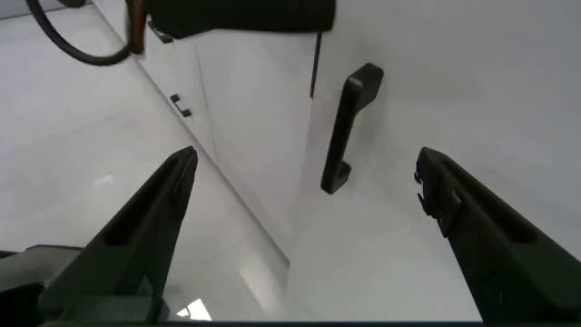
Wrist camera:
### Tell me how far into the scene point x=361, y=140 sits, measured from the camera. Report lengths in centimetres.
26.6 centimetres.

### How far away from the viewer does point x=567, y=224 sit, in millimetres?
153 millimetres.

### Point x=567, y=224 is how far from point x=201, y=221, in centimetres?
77.7 centimetres.

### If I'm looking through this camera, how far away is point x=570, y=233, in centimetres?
15.4 centimetres.

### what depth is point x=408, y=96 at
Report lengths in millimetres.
204 millimetres.

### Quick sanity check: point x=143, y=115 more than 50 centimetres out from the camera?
Yep.

